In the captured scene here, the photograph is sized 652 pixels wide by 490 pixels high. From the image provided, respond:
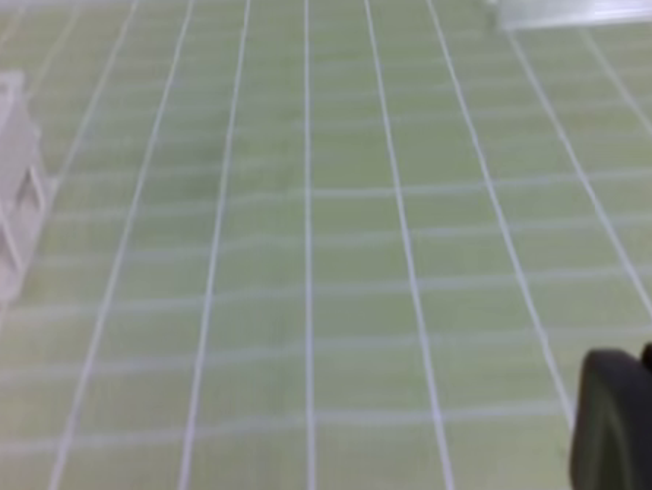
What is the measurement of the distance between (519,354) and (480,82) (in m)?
0.25

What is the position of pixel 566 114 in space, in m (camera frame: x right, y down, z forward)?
(0.136, -0.074, 0.510)

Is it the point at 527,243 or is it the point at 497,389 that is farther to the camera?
the point at 527,243

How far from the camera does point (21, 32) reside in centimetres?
68.1

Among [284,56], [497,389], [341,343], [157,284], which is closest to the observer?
[497,389]

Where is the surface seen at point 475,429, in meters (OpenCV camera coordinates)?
(0.054, 0.066, 0.323)

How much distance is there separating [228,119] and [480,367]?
256 mm

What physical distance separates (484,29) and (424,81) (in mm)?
86

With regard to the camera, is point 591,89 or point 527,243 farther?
point 591,89

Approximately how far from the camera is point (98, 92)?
583 mm

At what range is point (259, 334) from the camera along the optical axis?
1.227 ft

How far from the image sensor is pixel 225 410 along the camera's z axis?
0.34 m

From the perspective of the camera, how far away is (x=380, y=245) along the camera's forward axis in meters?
0.42

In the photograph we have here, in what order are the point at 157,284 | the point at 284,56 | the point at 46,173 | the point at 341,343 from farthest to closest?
the point at 284,56 > the point at 46,173 > the point at 157,284 > the point at 341,343

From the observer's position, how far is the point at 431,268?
1.320 ft

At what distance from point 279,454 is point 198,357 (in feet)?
0.21

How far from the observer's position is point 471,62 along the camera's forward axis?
22.72 inches

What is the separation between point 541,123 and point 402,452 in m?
0.25

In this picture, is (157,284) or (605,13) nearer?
(157,284)

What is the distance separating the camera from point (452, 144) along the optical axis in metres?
0.49

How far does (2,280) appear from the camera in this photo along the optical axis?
0.40 m

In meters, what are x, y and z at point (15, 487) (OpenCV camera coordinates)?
(-0.111, 0.087, 0.318)

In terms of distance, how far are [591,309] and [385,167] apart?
0.15 metres
